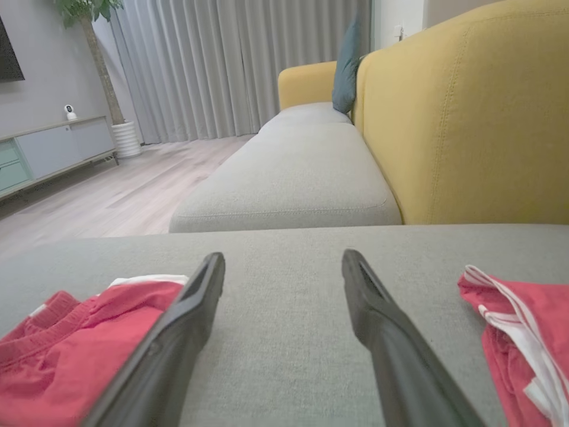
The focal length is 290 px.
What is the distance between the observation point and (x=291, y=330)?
0.879 ft

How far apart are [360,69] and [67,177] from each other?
2.81 metres

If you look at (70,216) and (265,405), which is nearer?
(265,405)

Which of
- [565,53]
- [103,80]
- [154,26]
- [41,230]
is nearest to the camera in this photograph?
[565,53]

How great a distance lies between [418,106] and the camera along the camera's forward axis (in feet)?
1.89

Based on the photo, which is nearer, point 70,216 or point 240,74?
point 70,216

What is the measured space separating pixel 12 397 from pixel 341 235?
0.39 meters

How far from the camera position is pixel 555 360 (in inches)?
7.11

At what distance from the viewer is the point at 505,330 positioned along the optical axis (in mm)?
211

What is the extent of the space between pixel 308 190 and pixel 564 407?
22.68 inches

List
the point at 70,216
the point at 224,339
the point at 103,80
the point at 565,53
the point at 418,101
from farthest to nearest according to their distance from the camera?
the point at 103,80
the point at 70,216
the point at 418,101
the point at 565,53
the point at 224,339

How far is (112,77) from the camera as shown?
11.604ft

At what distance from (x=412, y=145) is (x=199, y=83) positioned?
367.6cm

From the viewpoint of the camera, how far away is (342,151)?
3.261 feet

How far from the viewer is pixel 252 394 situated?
21.7 cm

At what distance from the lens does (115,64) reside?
11.862ft

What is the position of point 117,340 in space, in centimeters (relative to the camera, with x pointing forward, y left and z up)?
(21.1, 12.8, -9.7)

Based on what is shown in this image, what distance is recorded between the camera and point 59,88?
2.80 meters

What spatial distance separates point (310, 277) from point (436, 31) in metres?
0.56

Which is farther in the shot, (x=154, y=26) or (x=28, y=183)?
(x=154, y=26)

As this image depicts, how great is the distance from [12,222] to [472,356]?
8.268 ft

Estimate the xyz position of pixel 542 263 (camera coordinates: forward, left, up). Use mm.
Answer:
(331, -300, -57)

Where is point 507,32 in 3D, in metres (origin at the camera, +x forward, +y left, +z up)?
(0.440, -0.329, 0.266)
